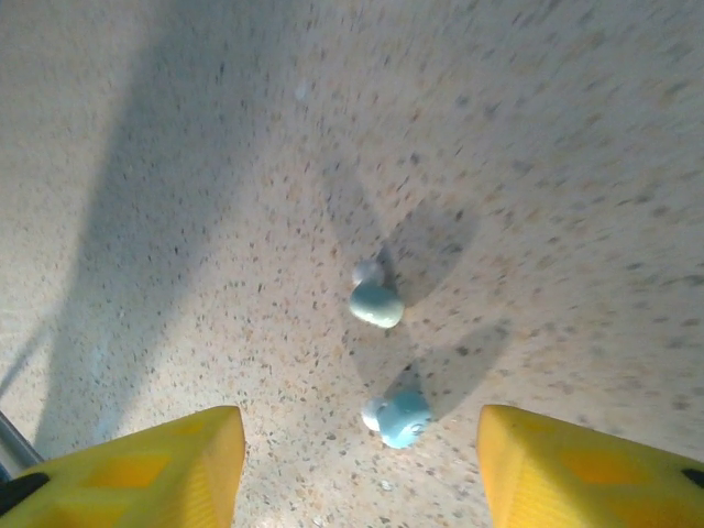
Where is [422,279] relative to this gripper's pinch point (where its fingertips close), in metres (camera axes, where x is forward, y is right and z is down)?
(0.069, 0.025, -0.030)

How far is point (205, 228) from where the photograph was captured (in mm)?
237

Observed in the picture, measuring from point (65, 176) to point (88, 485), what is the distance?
353 mm

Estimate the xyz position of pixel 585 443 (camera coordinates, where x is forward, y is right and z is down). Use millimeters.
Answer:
(71, 39, 29)

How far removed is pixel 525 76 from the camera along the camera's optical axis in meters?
0.145

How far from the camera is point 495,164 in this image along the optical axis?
14.9cm

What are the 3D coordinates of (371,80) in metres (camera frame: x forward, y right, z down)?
(0.180, 0.007, -0.079)

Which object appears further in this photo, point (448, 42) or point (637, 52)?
point (448, 42)

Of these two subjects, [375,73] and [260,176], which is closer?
[375,73]

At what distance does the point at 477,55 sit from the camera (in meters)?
0.154

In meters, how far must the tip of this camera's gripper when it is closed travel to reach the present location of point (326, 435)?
0.099

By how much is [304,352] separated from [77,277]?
0.226 metres

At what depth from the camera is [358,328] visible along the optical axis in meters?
0.178

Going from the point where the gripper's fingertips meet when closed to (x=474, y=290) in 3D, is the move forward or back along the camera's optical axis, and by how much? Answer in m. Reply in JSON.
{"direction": "forward", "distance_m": 0.058}

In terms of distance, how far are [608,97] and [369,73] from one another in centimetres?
9.2

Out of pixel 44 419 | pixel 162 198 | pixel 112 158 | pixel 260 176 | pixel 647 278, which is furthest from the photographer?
pixel 44 419

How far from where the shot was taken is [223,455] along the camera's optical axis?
0.080 metres

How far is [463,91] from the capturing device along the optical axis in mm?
157

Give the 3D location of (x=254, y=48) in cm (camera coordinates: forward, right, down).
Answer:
(22.2, -5.1, -11.4)

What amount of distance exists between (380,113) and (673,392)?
0.138 meters

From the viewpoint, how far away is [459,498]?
0.494ft

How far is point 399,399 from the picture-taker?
15.3cm

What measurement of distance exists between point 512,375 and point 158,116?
25.2 cm

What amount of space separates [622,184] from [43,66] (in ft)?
1.500

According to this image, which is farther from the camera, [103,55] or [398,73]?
[103,55]

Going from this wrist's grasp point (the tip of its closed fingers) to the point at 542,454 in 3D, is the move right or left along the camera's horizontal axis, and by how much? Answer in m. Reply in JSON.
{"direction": "right", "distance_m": 0.028}

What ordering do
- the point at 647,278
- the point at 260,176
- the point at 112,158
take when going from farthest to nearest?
the point at 112,158 → the point at 260,176 → the point at 647,278
